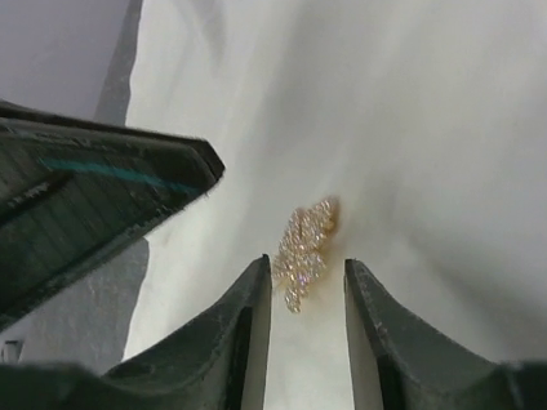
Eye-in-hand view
> What is the depth value of the spot at (250, 156)? Give it in m.
It's about 0.233 meters away.
> I'd like to know the distance between the spot at (62, 187) and the spot at (198, 179). Give it in m.
It's about 0.034 meters.
> How far from the camera would you say the spot at (337, 257) is? Give it in m.
Its depth is about 0.178 meters.
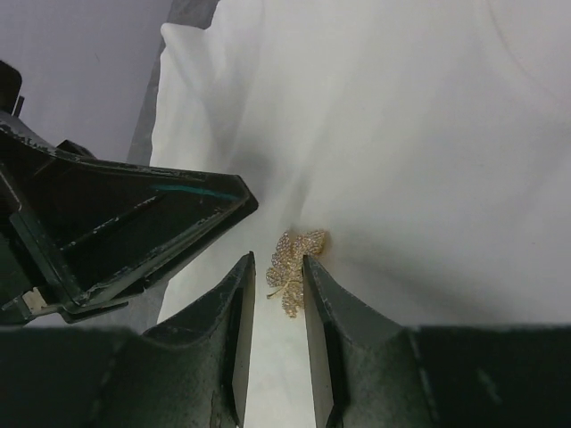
> What is the depth value of the spot at (543, 133)? Give it in m.
It's about 0.099 meters away.
> I'd like to know the distance between the spot at (543, 133) and the spot at (509, 253). Give it in m.
It's about 0.036 meters.
> How far from the camera would you say the spot at (469, 94) is? Give it in m.
Its depth is about 0.116 meters.
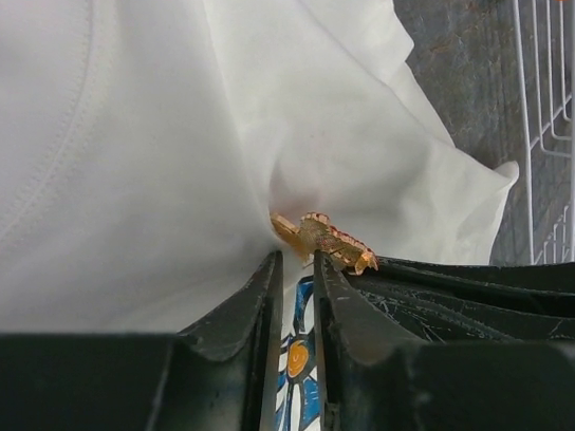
> What is the depth value of the spot at (410, 6)? Give it in m.
It's about 0.207 meters away.
> I'd like to know the distance between the spot at (11, 126) and the spot at (175, 254). Give it in m.
It's about 0.058 meters.
> How far from the camera would you say the spot at (11, 126) is? Give it in m.
Its depth is about 0.097 meters.
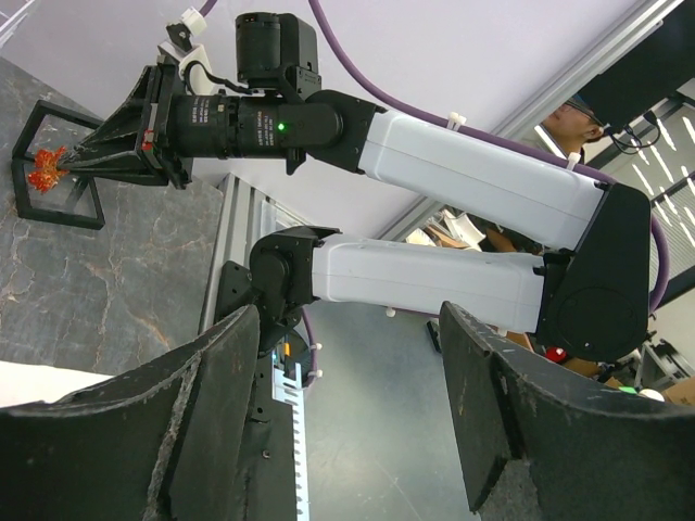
> What is the depth value of the spot at (22, 183)? Give it in m.
It's about 0.385 meters away.
> I'd like to know the distance between the spot at (138, 241) and the spot at (57, 381). Give it in m.
It's about 0.182 meters.
> How far from the camera would you say the spot at (316, 286) is? Give it in m.
Its depth is about 0.384 meters.
